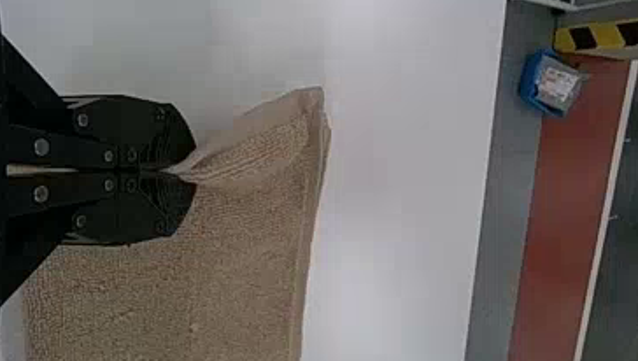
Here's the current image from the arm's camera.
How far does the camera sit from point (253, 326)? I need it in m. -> Roughly 0.27 metres
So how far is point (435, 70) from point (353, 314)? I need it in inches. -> Roughly 9 inches
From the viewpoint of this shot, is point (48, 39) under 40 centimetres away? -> Yes
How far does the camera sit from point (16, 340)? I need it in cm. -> Roughly 21 centimetres
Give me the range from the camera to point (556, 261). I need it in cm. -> Roughly 223 centimetres
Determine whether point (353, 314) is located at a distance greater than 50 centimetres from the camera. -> No
